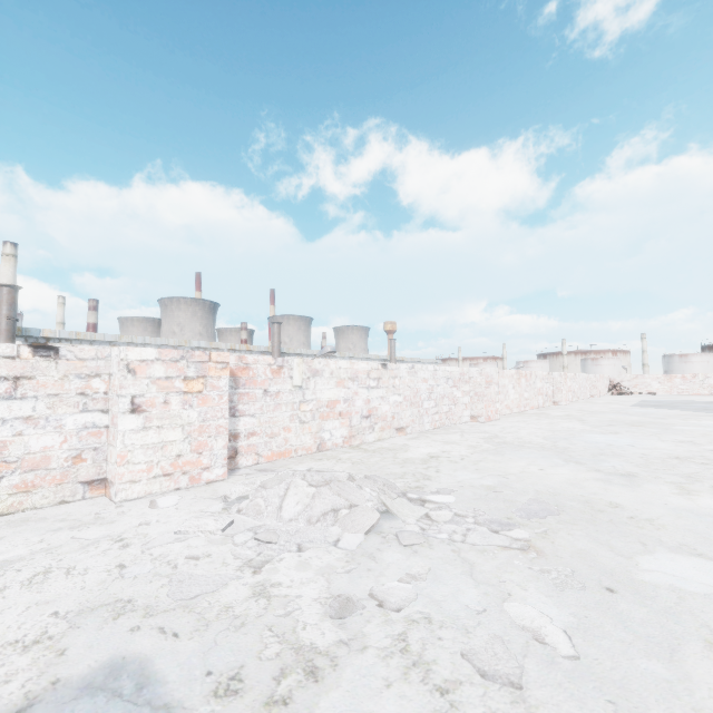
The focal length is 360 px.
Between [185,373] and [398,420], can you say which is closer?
[185,373]

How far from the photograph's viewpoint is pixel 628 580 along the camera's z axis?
107cm

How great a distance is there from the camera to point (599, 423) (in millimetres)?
4898

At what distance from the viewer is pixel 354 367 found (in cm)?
346

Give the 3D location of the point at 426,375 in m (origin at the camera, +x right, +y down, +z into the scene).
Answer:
(0.86, 0.24, 4.41)

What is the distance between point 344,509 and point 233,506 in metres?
0.55

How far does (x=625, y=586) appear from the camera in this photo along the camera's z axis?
1.05 m

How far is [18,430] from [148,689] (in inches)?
62.4

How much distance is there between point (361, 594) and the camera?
40.1 inches

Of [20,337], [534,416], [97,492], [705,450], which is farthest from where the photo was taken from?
[20,337]

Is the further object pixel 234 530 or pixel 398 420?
pixel 398 420

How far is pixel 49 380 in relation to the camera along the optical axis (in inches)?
70.6

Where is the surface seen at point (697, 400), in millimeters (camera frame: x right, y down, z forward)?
(9571, 1233, 9992)

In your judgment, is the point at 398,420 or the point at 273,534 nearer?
the point at 273,534

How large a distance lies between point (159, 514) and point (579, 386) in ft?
39.2

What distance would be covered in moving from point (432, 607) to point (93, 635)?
847 mm

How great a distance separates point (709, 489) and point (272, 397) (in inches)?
108

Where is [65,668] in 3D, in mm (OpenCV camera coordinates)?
(-622, 667, 761)

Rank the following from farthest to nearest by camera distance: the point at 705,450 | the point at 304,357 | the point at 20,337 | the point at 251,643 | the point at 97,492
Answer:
the point at 304,357, the point at 20,337, the point at 705,450, the point at 97,492, the point at 251,643

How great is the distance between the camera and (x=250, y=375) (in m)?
2.62

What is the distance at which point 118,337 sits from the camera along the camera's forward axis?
18594 millimetres

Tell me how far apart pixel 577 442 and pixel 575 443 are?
0.08 meters

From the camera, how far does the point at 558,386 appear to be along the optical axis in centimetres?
849
